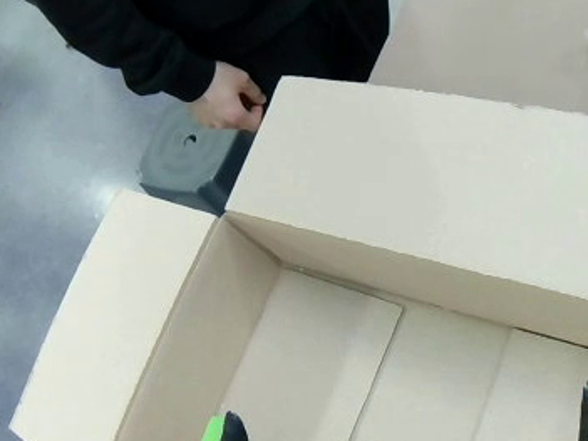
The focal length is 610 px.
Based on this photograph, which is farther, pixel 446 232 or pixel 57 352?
pixel 57 352

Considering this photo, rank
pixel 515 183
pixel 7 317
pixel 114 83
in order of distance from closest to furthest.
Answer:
1. pixel 515 183
2. pixel 7 317
3. pixel 114 83

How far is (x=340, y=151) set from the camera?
0.438 meters

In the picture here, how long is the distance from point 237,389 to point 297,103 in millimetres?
249

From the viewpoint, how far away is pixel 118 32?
65.5 centimetres

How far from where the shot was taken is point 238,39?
77.2 centimetres

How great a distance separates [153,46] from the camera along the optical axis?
685mm

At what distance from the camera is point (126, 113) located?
2272mm

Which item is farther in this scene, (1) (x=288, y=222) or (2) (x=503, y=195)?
(1) (x=288, y=222)

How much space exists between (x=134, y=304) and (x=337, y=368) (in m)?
0.172

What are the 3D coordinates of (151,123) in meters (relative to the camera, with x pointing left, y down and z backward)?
(0.527, -0.354, -2.171)

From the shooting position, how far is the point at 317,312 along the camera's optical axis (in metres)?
0.514

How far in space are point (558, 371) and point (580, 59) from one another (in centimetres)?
29.5

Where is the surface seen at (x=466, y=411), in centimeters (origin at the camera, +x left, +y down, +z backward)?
(-12.7, 14.3, -42.4)

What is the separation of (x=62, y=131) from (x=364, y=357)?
2.260 meters

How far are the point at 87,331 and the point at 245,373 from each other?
141 mm

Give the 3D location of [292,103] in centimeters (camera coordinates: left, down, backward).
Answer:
(0.3, -9.3, -47.6)

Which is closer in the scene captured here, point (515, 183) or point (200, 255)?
point (515, 183)

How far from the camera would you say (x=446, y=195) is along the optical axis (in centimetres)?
38.8

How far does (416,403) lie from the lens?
17.52 inches

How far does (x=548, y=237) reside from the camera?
1.136ft

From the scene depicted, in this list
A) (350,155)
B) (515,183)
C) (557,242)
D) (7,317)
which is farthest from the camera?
(7,317)

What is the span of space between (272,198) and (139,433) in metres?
0.210
